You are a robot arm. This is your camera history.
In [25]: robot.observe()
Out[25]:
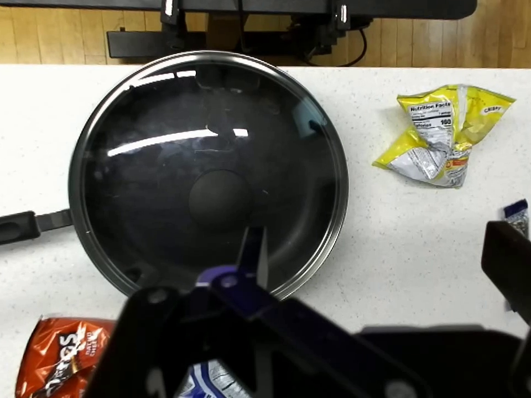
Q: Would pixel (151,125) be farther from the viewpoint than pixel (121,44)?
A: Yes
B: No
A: B: No
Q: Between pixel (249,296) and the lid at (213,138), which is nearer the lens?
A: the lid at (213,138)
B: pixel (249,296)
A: B: pixel (249,296)
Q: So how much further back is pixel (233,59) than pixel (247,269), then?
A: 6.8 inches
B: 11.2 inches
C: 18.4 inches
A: B: 11.2 inches
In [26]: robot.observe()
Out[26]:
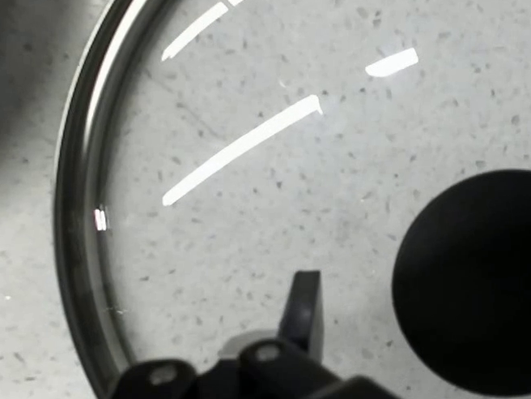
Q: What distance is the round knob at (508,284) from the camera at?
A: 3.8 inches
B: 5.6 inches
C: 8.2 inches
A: B: 5.6 inches
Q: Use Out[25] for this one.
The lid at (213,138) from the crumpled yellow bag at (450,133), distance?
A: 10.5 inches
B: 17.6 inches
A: A: 10.5 inches
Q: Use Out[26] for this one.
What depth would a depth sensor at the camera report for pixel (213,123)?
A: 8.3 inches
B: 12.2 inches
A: A: 8.3 inches
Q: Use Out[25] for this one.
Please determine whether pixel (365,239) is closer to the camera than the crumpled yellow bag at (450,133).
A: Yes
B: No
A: B: No
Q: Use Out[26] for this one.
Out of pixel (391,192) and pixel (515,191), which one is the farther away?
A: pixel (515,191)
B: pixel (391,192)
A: B: pixel (391,192)
